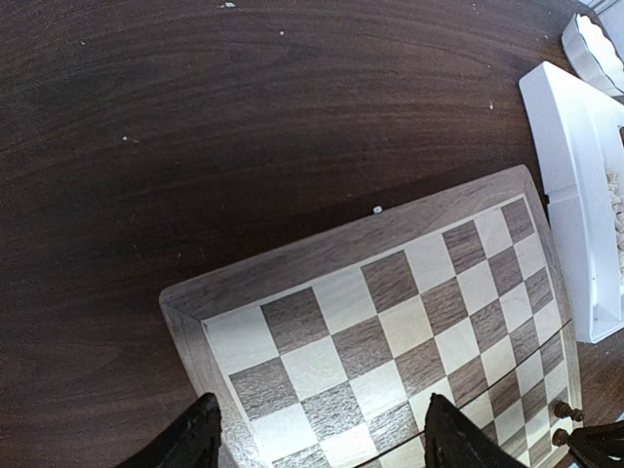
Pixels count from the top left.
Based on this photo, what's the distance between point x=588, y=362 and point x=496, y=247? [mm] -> Best guess: 219 millimetres.
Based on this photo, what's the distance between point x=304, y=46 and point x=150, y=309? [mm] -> Best guess: 222 millimetres.
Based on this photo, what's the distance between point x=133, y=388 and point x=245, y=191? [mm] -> Best guess: 148 millimetres.
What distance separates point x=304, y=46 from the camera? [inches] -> 8.9 inches, roughly.
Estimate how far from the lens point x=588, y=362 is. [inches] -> Close to 10.4 inches.
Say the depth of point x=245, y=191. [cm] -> It's roughly 20.4 centimetres from the lens.
